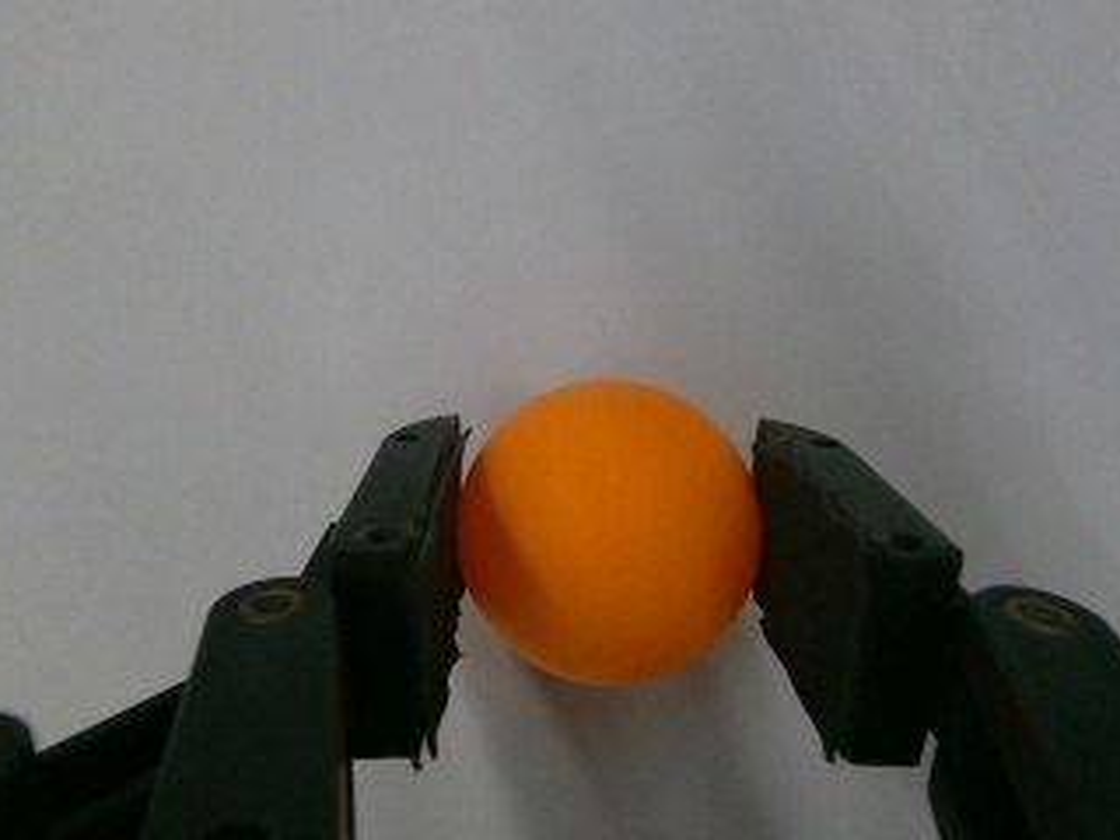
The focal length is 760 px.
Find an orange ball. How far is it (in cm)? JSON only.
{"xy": [607, 498], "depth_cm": 8.1}
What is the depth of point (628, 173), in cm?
13.5
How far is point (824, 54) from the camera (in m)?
0.14
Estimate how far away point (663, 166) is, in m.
0.14
